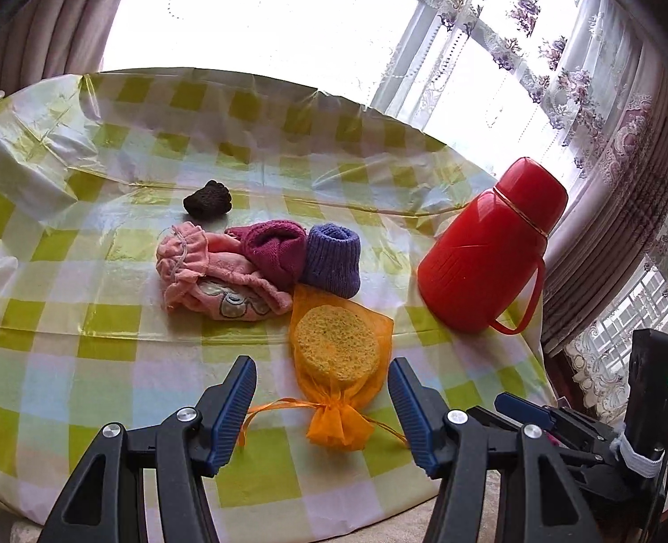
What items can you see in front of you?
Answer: Red jug, orange mesh pouch, rolled-up fabric items, small dark lump
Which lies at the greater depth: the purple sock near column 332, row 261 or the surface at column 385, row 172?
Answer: The surface at column 385, row 172
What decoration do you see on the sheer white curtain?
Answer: The sheer curtain has a purplish floral pattern.
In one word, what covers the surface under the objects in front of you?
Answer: Tablecloth
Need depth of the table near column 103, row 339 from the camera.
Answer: Around 0.161 m
